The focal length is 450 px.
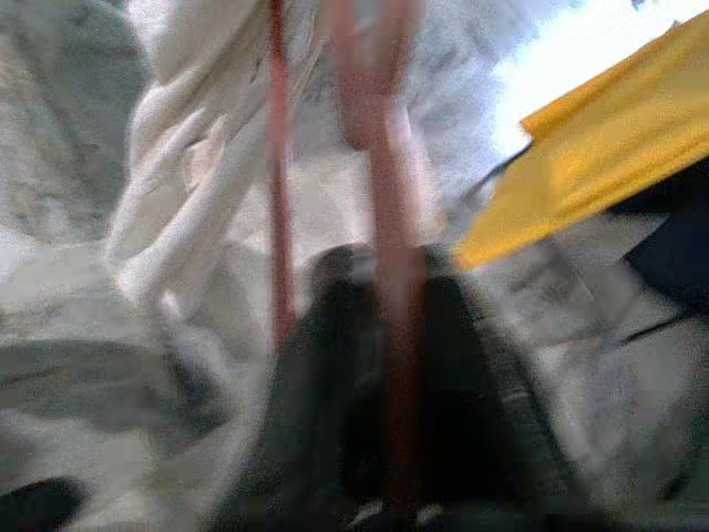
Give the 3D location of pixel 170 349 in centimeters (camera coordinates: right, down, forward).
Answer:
(-30.1, 14.1, 71.7)

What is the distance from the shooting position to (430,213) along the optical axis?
42.01 inches

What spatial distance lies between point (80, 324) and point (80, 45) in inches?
22.18

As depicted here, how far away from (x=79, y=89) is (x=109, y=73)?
0.220 ft

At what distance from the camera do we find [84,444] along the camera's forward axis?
625 mm

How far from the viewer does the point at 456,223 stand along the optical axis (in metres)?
1.09

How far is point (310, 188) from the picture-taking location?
0.94m

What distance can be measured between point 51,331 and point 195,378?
21.8 cm

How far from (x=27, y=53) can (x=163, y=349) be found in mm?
614

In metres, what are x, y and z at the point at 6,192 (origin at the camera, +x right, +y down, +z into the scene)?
(-0.553, -0.110, 0.699)

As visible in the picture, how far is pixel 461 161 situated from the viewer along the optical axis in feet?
3.90

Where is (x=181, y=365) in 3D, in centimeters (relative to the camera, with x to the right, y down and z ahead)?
(-28.3, 16.6, 71.7)

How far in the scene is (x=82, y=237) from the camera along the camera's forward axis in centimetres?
71.9

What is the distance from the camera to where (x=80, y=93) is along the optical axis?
0.83 meters

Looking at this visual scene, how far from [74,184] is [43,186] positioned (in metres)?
0.04

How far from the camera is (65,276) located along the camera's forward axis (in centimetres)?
68.8

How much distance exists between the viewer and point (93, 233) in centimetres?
72.9

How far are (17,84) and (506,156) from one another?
1.15 m
